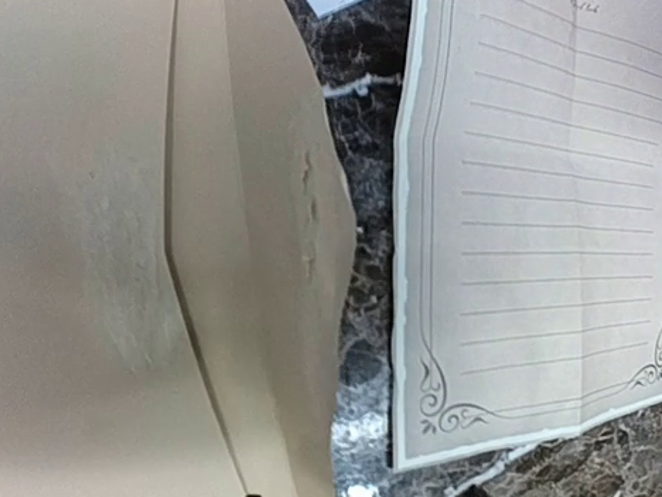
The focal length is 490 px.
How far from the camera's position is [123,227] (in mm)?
148

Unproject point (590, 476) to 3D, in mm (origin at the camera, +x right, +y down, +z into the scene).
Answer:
(133, 118, 207)

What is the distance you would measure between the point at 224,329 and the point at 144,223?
0.04m

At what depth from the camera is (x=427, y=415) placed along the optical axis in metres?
0.18

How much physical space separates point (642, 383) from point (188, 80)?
0.854 ft

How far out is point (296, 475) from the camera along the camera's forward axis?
0.527ft

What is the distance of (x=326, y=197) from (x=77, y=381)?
101 millimetres

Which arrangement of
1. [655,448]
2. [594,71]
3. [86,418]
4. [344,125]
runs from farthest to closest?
[655,448] > [594,71] > [344,125] > [86,418]

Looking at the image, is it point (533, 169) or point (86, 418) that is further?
point (533, 169)

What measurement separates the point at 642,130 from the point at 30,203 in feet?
0.89

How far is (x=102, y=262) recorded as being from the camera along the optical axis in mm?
146

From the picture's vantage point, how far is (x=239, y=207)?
0.16 metres

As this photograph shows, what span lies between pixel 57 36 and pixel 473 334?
0.19 metres

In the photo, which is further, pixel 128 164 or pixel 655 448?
pixel 655 448

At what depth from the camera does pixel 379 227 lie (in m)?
0.18

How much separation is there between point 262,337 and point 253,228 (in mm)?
37

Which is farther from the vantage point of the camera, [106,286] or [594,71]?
[594,71]

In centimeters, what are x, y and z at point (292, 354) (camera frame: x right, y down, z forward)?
(-1.3, 3.4, 15.4)

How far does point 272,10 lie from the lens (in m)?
0.16

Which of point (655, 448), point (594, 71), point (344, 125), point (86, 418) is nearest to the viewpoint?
point (86, 418)

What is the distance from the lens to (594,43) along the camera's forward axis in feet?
0.63

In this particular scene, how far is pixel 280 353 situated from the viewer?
0.525 ft

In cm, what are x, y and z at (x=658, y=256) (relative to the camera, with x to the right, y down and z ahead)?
(17.6, 0.4, 22.0)
